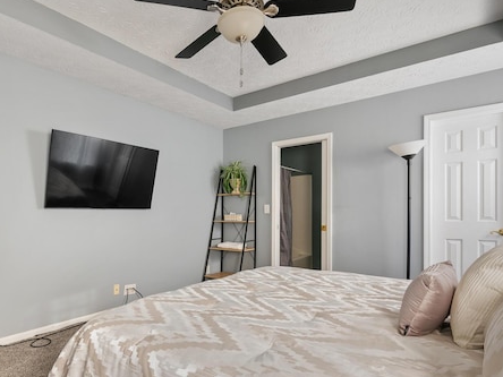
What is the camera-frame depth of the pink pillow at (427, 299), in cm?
128.4
